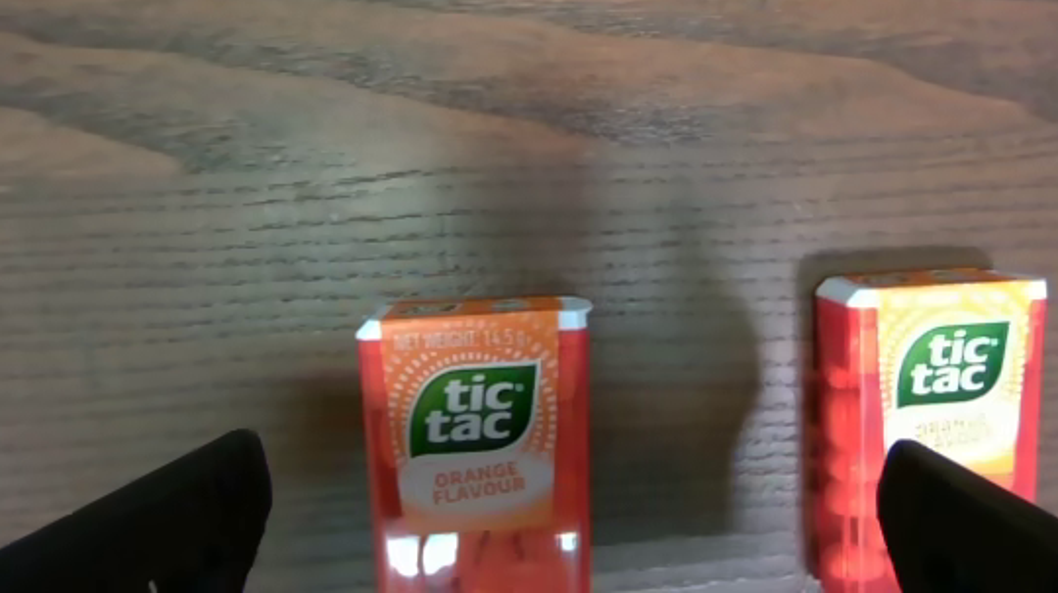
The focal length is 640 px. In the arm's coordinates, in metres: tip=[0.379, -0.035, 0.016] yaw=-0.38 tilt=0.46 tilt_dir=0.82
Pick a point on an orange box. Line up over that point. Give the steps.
Orange box: pixel (471, 361)
Where the gripper would land: (555, 449)
Error right in the picture ≈ -0.014 m
Error up in the picture ≈ 0.015 m
Picture right, in the arm's axes = (cos(yaw), sin(yaw)) = (cos(-0.38), sin(-0.38)) = (0.929, -0.371)
Picture up, in the arm's axes = (-sin(yaw), cos(yaw)) = (0.371, 0.929)
Move = error right · picture right + error up · picture up = -0.014 · (0.929, -0.371) + 0.015 · (0.371, 0.929) = (-0.007, 0.019) m
Goal = tip + move = (0.379, -0.035) + (-0.007, 0.019) = (0.372, -0.016) m
Distance to move = √((-0.007)² + 0.019²) = 0.02025 m
Lined up already (within 0.02 m)? 0.02025 ≥ 0.02, so no
